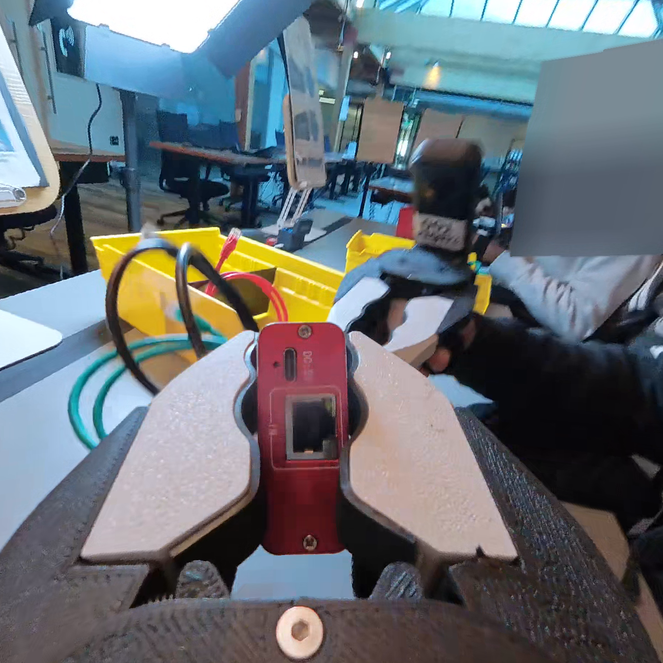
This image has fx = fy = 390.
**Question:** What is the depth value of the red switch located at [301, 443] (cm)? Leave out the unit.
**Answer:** 9.8

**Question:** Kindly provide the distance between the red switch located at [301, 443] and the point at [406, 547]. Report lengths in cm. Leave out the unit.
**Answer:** 4.1

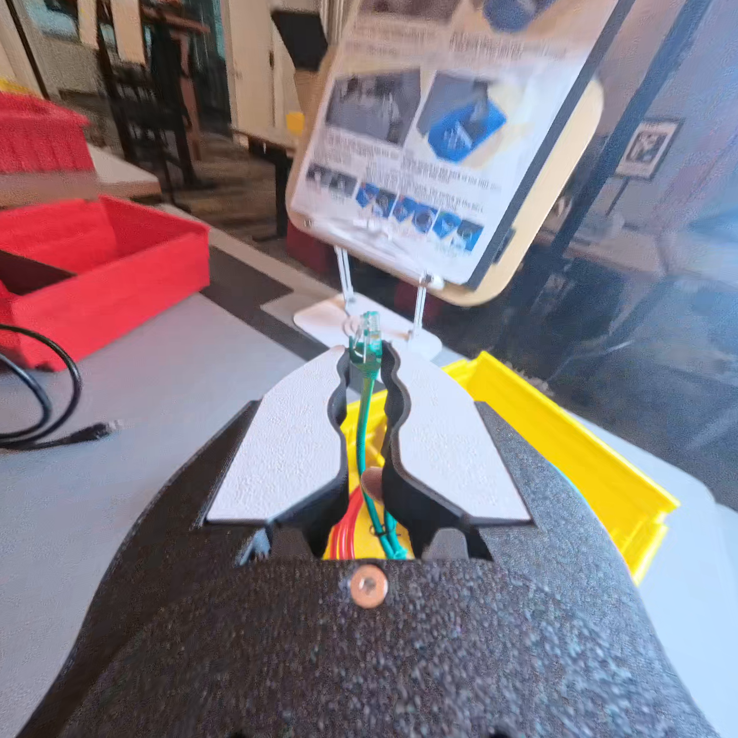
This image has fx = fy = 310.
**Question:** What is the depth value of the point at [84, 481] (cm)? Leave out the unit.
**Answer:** 28.2

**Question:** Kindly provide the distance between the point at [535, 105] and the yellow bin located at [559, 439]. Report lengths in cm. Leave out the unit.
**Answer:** 32.9

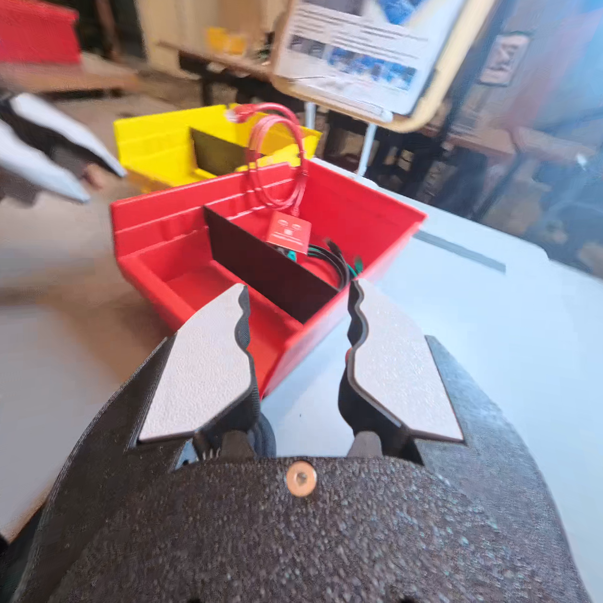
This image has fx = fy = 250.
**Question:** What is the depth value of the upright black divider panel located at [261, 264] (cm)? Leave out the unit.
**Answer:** 27.1

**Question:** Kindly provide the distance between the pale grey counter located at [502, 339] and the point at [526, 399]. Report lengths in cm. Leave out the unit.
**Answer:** 8.6

